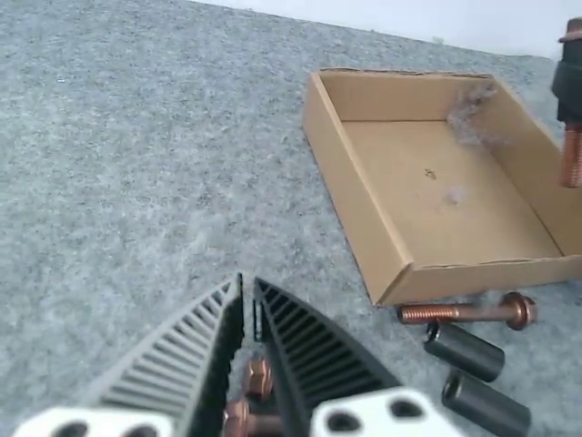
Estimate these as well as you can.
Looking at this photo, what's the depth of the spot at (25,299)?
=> I'd say 19 cm.
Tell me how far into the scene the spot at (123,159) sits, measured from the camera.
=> 25 cm.
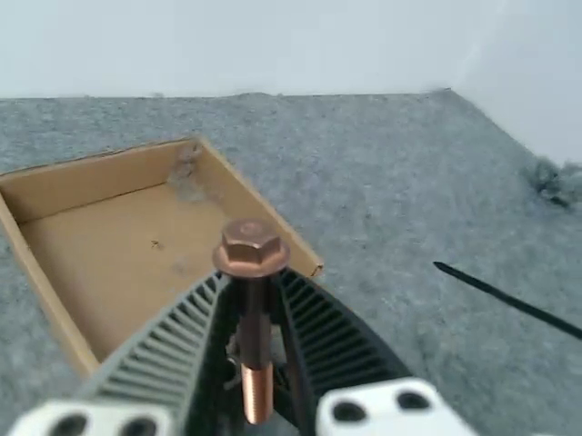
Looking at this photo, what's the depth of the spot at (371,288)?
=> I'd say 32 cm.
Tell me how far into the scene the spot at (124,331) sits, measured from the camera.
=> 25 cm.
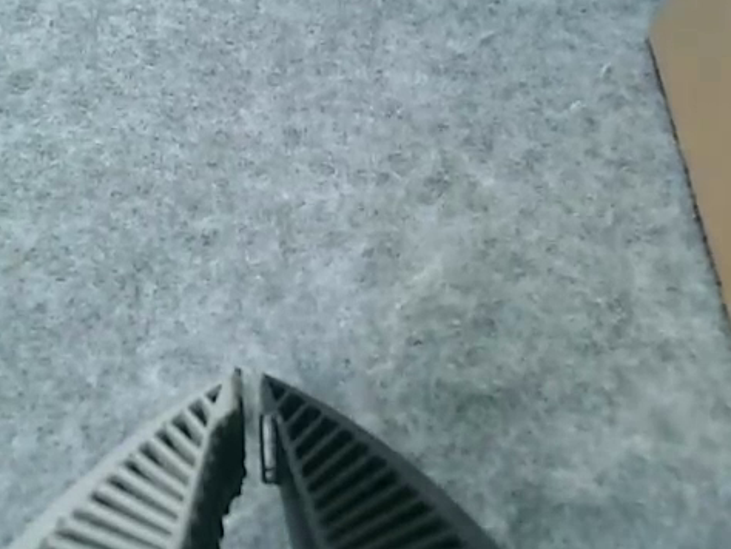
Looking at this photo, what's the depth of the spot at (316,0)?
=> I'd say 24 cm.
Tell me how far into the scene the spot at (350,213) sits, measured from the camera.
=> 19 cm.
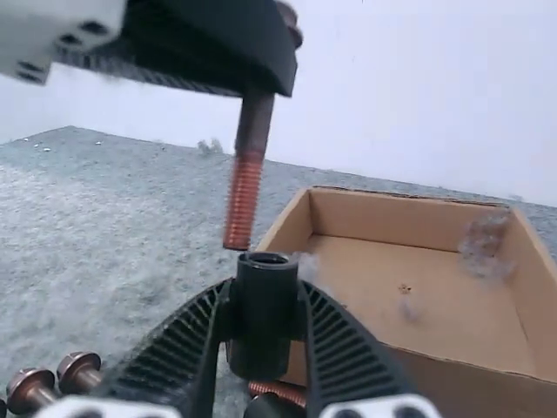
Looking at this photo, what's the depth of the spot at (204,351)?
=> I'd say 9 cm.
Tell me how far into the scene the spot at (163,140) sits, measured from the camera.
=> 60 cm.
